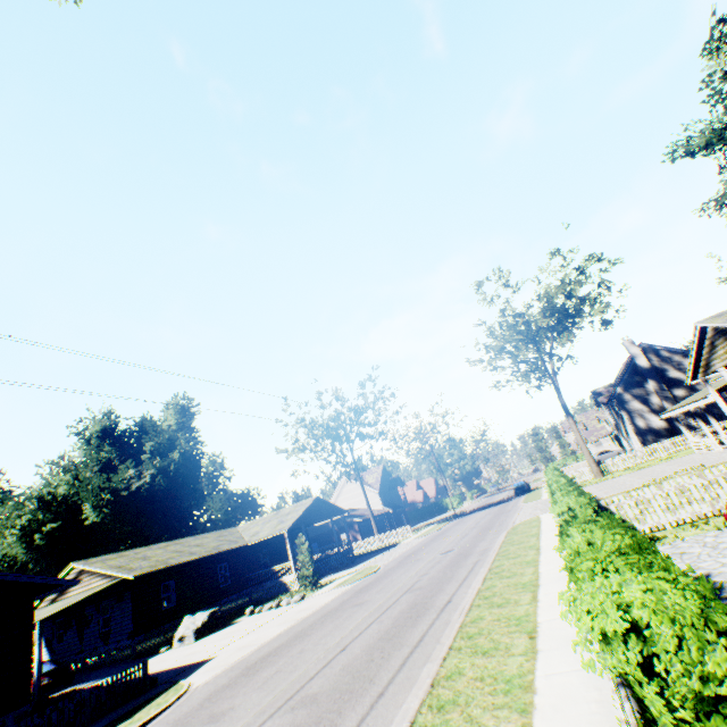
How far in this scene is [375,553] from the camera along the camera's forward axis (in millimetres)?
35625

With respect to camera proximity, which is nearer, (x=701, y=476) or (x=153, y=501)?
(x=701, y=476)

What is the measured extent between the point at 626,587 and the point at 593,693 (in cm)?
286

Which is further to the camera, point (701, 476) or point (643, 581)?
point (701, 476)

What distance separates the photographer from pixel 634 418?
131ft

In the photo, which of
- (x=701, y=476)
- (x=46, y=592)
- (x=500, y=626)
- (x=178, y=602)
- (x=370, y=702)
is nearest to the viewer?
(x=370, y=702)

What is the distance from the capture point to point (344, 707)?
7215mm

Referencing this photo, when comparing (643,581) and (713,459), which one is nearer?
(643,581)

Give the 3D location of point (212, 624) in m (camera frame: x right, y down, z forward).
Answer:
(-9.03, 15.64, 21.81)

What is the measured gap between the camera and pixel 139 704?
11.8 m

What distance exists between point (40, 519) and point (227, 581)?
25681 mm

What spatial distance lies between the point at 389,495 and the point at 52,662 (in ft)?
161

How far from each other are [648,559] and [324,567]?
33402 mm

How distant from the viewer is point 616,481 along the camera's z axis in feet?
90.6

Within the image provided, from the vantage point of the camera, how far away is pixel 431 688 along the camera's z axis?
21.5 feet

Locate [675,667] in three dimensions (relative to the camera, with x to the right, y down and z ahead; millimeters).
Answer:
(2317, 2258, 2701)

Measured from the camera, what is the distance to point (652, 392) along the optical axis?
131 ft

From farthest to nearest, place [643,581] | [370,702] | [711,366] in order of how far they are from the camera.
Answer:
[711,366], [370,702], [643,581]

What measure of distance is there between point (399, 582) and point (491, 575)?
646 centimetres

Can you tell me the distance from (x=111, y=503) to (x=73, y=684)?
853 inches

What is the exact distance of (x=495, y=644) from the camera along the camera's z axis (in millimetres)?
7391

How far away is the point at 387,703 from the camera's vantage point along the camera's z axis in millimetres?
6797

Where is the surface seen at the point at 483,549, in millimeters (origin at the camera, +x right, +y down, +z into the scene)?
(6192, 9596, 18781)
